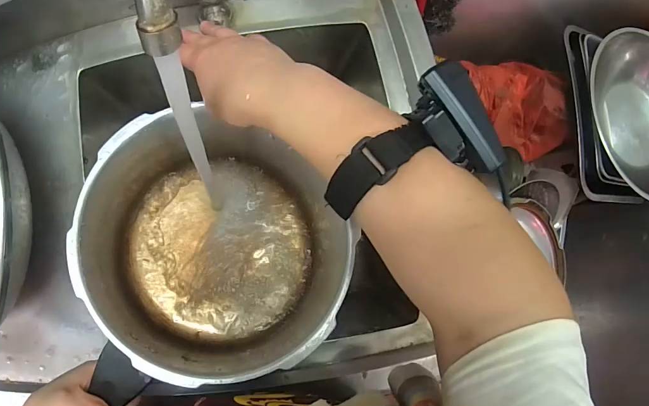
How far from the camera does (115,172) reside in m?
0.311

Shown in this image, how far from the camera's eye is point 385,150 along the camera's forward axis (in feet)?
0.705

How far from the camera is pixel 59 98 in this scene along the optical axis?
1.201ft

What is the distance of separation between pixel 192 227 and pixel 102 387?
0.722ft

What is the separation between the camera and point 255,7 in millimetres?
410

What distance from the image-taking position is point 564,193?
581 mm

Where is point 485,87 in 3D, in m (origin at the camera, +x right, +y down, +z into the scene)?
(0.290, -0.198, 0.624)

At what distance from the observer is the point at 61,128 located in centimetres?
36.6

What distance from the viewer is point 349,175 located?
22.4 cm

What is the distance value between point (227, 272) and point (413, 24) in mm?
365

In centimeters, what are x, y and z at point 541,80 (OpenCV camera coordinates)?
(39.1, -20.8, 58.1)

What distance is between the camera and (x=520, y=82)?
0.627 metres

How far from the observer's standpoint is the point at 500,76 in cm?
62.8

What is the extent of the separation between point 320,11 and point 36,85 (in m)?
0.358

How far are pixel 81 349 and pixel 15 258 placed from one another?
0.133 m

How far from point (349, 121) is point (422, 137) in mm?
44

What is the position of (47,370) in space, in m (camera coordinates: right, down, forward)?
(-0.317, 0.203, 0.343)
